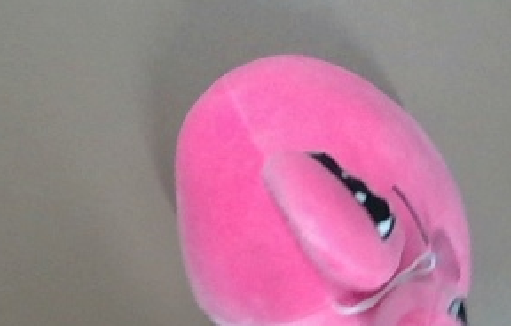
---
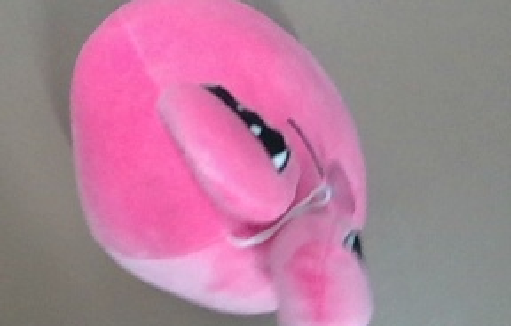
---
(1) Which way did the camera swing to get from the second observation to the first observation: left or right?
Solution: Left.
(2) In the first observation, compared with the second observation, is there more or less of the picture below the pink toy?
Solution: Less.
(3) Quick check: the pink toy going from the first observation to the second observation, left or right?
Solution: Left.
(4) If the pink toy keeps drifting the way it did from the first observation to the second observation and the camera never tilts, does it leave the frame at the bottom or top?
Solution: Top.
